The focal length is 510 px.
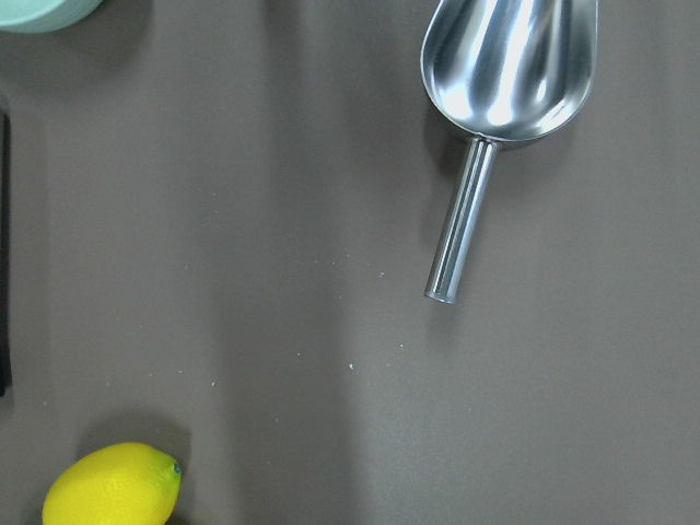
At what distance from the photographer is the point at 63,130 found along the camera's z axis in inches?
13.96

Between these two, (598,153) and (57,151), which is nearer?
(598,153)

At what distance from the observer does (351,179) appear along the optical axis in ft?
1.110

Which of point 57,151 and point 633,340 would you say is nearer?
point 633,340

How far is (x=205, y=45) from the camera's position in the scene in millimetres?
343

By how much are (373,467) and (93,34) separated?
14.02 inches

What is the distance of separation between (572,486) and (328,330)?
19.1 centimetres

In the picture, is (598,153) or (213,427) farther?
(213,427)

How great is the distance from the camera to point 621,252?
32.5 centimetres

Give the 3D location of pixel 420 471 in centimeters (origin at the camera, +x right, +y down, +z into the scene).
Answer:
(4.7, 14.3, 34.2)

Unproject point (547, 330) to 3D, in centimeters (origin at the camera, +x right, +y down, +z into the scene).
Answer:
(12.8, 4.6, 33.1)

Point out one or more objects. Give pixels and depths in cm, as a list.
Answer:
- metal scoop (510, 77): 30.6 cm

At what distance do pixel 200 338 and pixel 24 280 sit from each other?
0.136 metres

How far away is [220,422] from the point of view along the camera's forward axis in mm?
353

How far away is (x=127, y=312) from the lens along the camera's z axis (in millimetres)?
356

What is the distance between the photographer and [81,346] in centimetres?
36.0

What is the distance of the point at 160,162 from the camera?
349 mm

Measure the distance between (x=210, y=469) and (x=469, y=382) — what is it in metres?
0.191
